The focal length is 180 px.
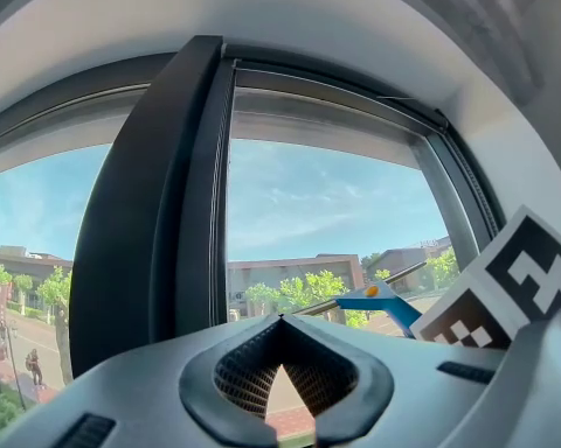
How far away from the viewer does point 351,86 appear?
14.87 inches

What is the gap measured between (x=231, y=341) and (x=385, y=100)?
2.037ft

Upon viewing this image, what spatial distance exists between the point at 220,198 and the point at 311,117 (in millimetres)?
479

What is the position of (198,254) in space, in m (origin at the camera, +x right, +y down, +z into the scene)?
(-0.072, 0.027, 0.144)

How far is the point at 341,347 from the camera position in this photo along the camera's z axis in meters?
0.065

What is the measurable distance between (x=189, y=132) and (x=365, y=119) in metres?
0.593

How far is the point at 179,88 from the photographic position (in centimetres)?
18.8

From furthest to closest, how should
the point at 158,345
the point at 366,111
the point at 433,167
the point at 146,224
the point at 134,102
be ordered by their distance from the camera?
1. the point at 433,167
2. the point at 366,111
3. the point at 134,102
4. the point at 146,224
5. the point at 158,345

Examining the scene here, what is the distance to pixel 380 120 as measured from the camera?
53.4 cm

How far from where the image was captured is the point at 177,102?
176 millimetres

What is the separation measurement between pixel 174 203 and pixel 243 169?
316 mm

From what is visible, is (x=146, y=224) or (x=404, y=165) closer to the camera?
(x=146, y=224)

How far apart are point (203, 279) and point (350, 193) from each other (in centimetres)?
48.8

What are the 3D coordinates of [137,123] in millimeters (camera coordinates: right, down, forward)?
(-163, -118, 154)

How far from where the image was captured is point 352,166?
537mm

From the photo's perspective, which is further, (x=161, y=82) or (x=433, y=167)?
(x=433, y=167)

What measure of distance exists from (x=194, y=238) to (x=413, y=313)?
242mm

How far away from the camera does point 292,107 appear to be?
47.6 centimetres

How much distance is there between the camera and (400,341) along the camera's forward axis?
0.202 feet

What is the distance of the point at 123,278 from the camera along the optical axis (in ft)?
0.330

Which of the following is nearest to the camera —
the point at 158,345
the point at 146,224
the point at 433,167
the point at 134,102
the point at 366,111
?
the point at 158,345

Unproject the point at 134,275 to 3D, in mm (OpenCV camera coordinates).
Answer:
(-106, 37, 104)

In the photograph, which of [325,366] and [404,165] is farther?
[404,165]
